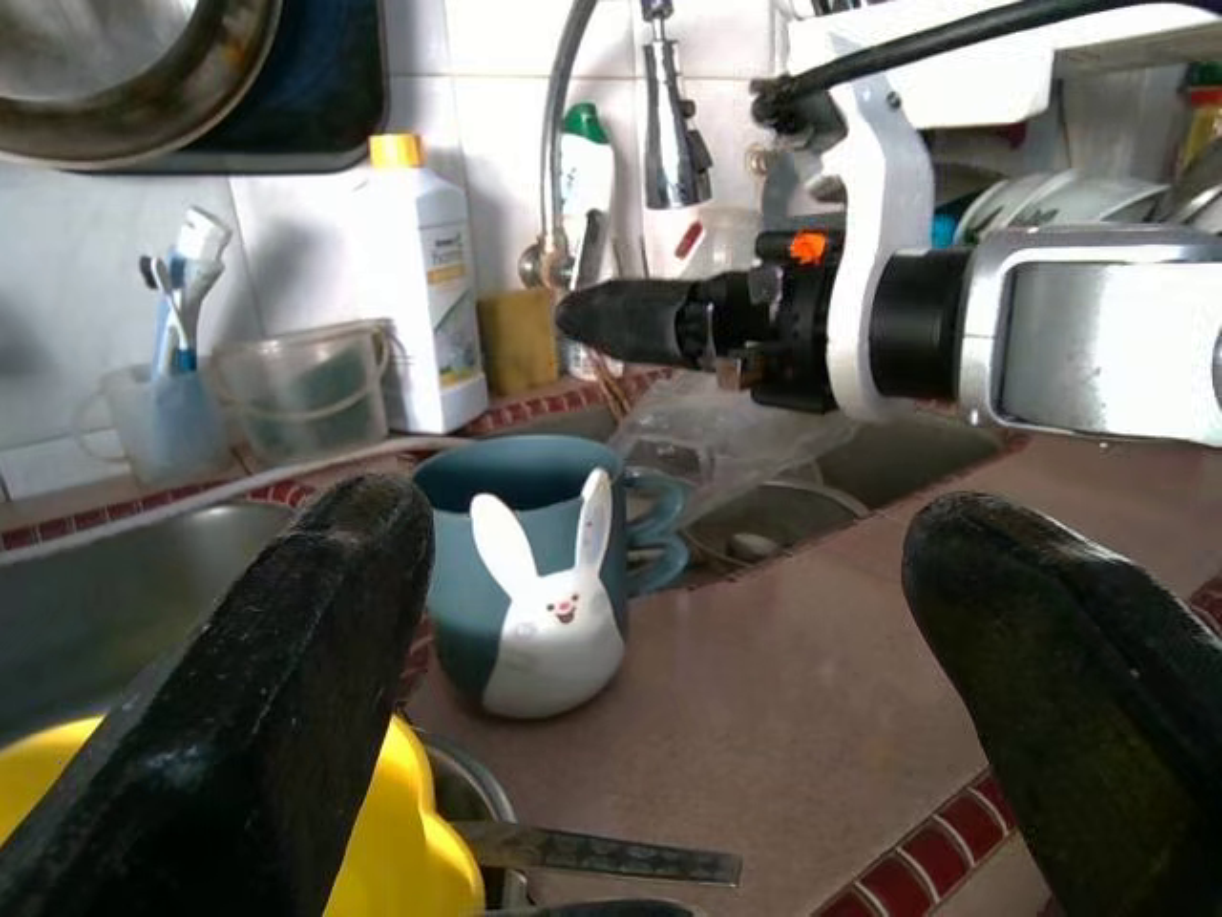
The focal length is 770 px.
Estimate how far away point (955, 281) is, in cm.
22.8
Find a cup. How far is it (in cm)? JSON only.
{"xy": [531, 587], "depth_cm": 27.5}
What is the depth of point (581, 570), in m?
0.28
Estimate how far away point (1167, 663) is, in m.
0.06
